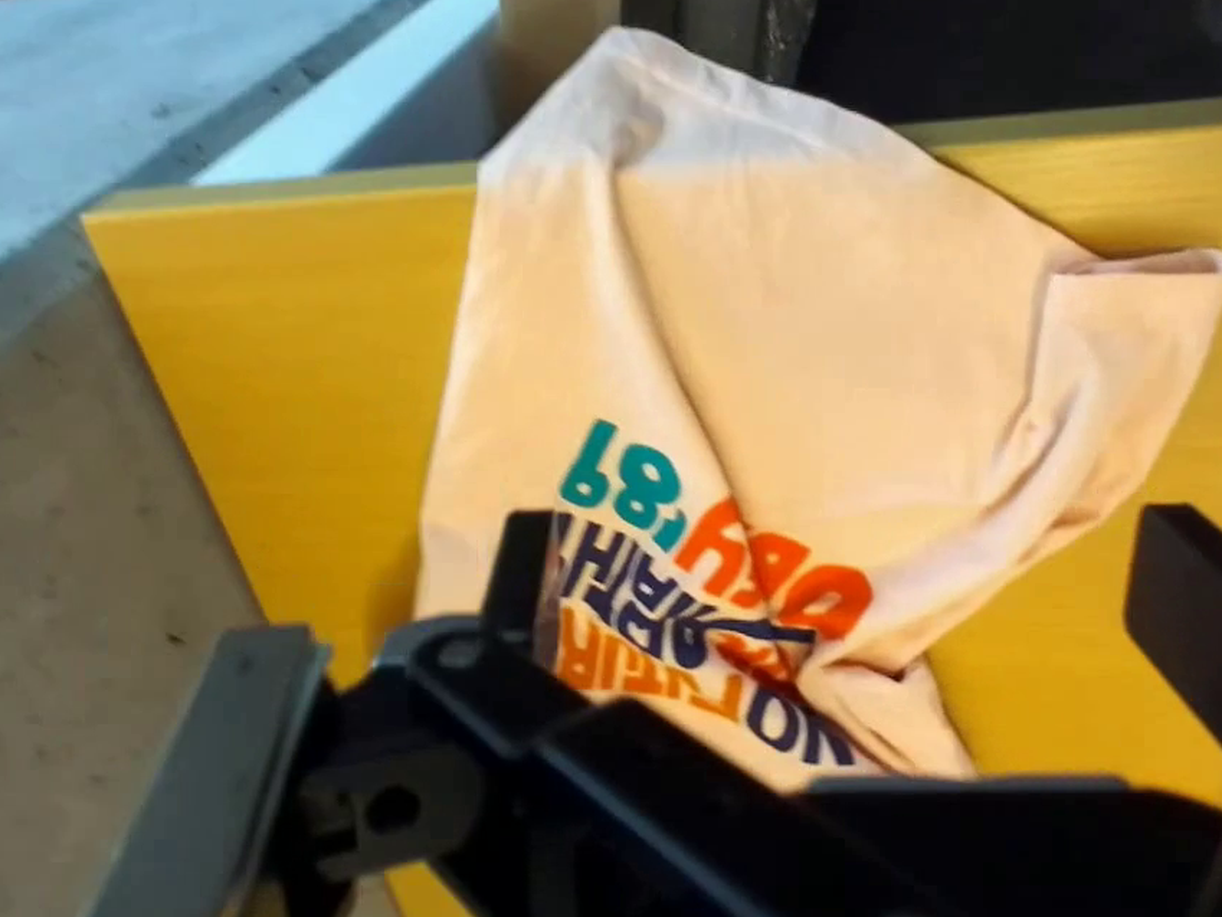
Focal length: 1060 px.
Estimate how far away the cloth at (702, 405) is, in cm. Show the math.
Real size ≈ 29.0 cm
Edge pixels: (459, 312), (1062, 545)
Size in pixels = √((1062 - 459)² + (545 - 312)²) = 646 px
Distance = focal length · real size / size in pixels = 1060 · 29.0 / 646 = 47.6 cm
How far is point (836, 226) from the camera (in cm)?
41.7
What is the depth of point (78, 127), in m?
0.681
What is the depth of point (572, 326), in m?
0.465
